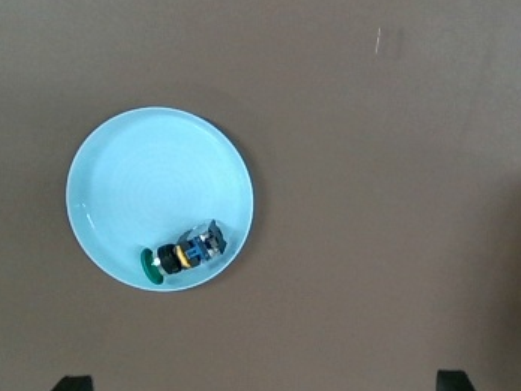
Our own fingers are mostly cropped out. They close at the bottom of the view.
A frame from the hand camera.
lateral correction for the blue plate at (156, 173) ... left
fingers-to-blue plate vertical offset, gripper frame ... up 2 cm
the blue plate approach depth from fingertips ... 42 cm
